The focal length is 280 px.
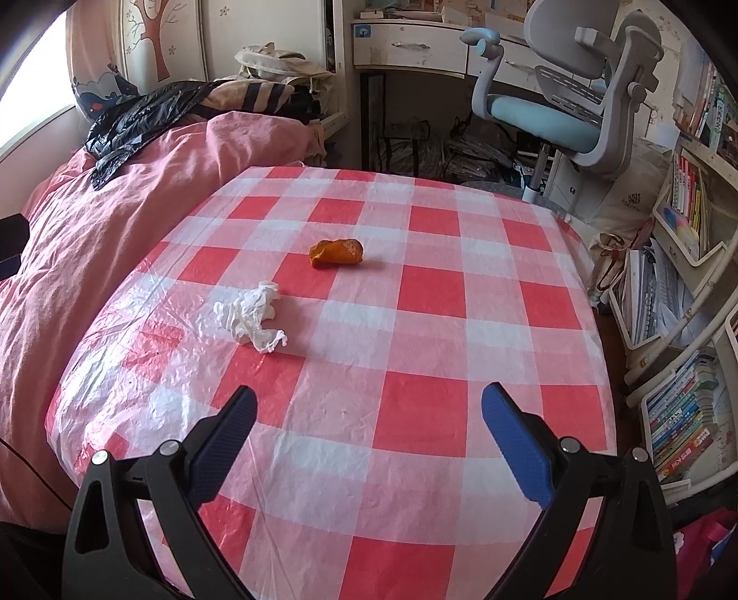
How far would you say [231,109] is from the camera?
1.639 feet

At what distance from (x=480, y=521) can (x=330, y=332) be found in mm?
162

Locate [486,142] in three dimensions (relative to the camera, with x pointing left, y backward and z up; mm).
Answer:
(-588, -1154, 840)

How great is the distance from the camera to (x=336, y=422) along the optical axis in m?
0.161

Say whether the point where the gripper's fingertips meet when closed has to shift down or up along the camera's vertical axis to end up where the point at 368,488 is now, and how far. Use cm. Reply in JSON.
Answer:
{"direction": "down", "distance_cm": 6.1}

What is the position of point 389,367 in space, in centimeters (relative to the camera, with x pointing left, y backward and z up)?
(-1.3, -18.6, -3.8)

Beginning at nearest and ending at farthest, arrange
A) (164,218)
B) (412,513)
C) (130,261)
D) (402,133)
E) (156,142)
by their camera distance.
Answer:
(412,513), (130,261), (164,218), (156,142), (402,133)

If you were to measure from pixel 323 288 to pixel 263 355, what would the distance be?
7.6 cm

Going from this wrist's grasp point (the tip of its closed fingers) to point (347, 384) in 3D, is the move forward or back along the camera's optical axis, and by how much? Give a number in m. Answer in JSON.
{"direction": "forward", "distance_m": 0.049}

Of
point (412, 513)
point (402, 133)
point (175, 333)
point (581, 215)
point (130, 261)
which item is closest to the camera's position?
point (412, 513)

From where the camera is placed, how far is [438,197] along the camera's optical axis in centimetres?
33.4

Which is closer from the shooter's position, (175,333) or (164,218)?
(175,333)

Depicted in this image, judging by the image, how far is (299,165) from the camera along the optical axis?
47.4cm

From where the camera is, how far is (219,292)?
0.232 meters

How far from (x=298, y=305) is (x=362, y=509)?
6.15 inches

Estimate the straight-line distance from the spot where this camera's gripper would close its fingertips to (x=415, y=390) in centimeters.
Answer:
5.6

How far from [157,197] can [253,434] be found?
358 millimetres

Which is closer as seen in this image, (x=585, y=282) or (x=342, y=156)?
(x=585, y=282)

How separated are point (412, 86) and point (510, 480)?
5.333ft

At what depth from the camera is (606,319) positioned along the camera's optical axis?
28.72 inches

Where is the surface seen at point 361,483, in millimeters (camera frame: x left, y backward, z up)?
(4, -136, -96)

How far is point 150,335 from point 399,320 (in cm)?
21.8

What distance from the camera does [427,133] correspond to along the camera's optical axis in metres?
1.193

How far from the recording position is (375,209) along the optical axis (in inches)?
12.36

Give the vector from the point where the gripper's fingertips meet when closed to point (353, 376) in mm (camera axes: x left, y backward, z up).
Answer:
(11, -53, -7)

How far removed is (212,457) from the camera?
70mm

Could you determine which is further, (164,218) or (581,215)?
(581,215)
